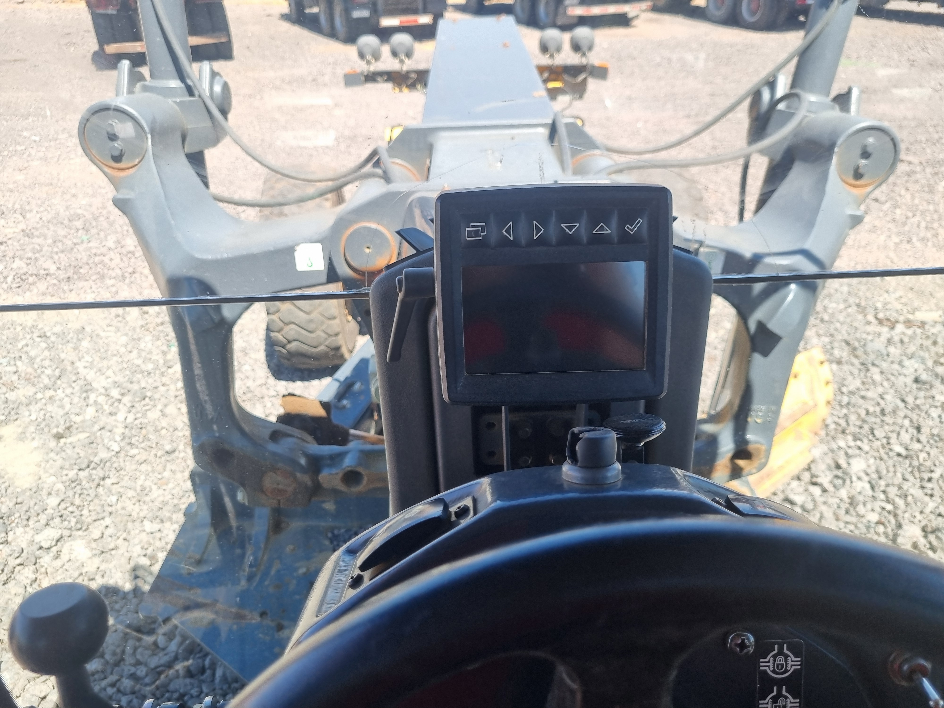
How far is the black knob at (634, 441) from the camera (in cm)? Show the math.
Endpoints: (603, 425), (665, 425)
Physical span ≈ 4.6 cm
Apparent span = 665 − 603 = 62 px
Focal length ≈ 710 px
Depth = focal length × physical span / apparent span = 710 × 4.6 / 62 = 52.7 cm
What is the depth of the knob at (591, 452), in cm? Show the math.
Endpoints: (561, 468), (621, 468)
Physical span ≈ 4.2 cm
Apparent span = 621 − 561 = 60 px
Depth = focal length × physical span / apparent span = 710 × 4.2 / 60 = 49.7 cm
